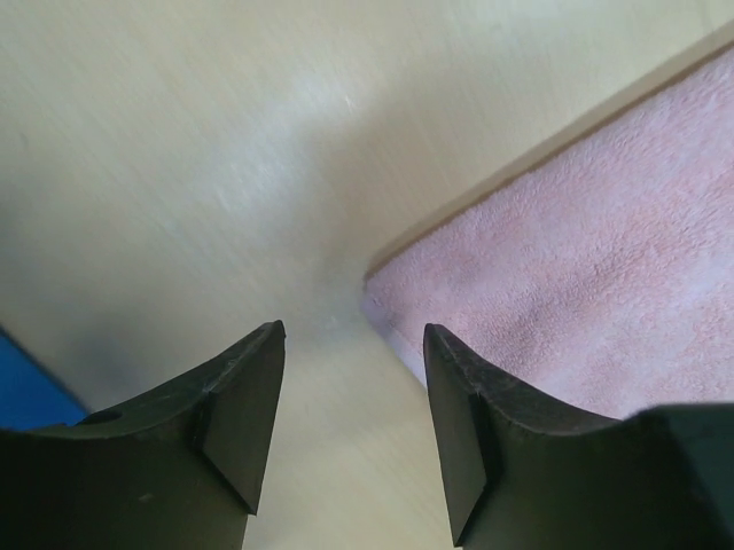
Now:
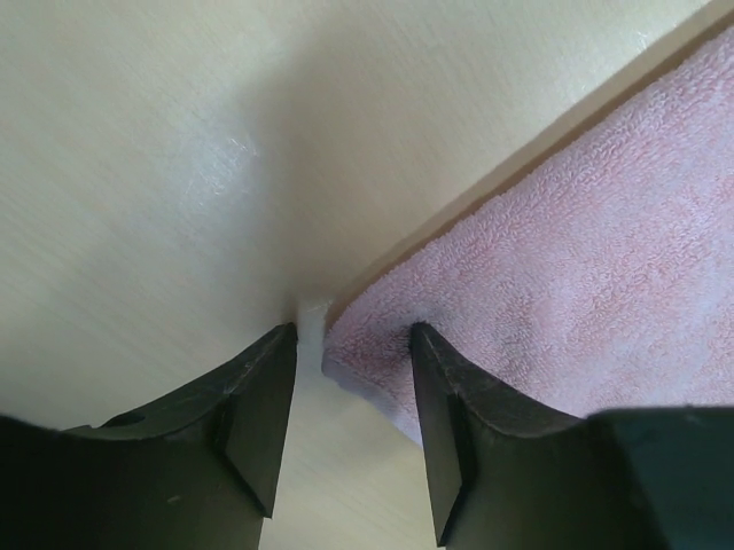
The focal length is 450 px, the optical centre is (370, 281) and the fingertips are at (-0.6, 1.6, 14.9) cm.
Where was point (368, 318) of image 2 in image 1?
[408, 267]
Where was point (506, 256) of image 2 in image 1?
[533, 223]
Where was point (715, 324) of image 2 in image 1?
[702, 309]
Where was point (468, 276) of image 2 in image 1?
[500, 238]
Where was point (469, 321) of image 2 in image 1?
[493, 278]
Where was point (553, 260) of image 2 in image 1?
[566, 230]
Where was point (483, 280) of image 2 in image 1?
[512, 242]
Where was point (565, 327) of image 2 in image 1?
[566, 284]
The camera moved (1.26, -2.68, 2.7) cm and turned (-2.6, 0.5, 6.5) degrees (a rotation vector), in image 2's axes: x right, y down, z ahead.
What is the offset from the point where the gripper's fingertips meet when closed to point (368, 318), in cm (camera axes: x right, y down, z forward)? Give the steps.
Match in image 1: (408, 267)
Lens distortion: small
Without the rotation = (408, 267) rotated by (2.6, -0.5, -6.5) degrees = (401, 243)
Parallax in y = 243 − 318 = -75 px
Pixels from centre = 243 − 281 = -38 px
Depth = (focal length × move down − pixels from centre × move ahead) ÷ parallax = (450 × (-2.68) − (-38) × 2.7) ÷ (-75) = (-1206 − (-102.6)) ÷ (-75) = -1103.4 ÷ (-75) = 14.7 cm
Right of the camera = (x − centre x) × depth ÷ focal length = (368 − 370) × 14.7 ÷ 450 = -0.1 cm
Down from the camera = (y − centre y) × depth ÷ focal length = (318 − 281) × 14.7 ÷ 450 = 1.2 cm
Offset = (right, down, depth) − fingertips = (-0.1, 1.2, 14.7) − (-0.6, 1.6, 14.9) = (0.5, -0.4, -0.2) cm
Would the fingertips close on that exact spot? yes
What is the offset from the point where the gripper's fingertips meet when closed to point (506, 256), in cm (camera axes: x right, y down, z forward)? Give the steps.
Match in image 1: (533, 223)
Lens distortion: small
Without the rotation = (533, 223) rotated by (2.6, -0.5, -6.5) degrees = (521, 184)
Parallax in y = 184 − 256 = -72 px
Pixels from centre = 184 − 281 = -97 px
Depth = (focal length × move down − pixels from centre × move ahead) ÷ parallax = (450 × (-2.68) − (-97) × 2.7) ÷ (-72) = (-1206 − (-261.9)) ÷ (-72) = -944.1 ÷ (-72) = 13.1 cm
Right of the camera = (x − centre x) × depth ÷ focal length = (506 − 370) × 13.1 ÷ 450 = 4.0 cm
Down from the camera = (y − centre y) × depth ÷ focal length = (256 − 281) × 13.1 ÷ 450 = -0.7 cm
Offset = (right, down, depth) − fingertips = (4.0, -0.7, 13.1) − (-0.6, 1.6, 14.9) = (4.6, -2.3, -1.8) cm
Would the fingertips close on that exact spot? no
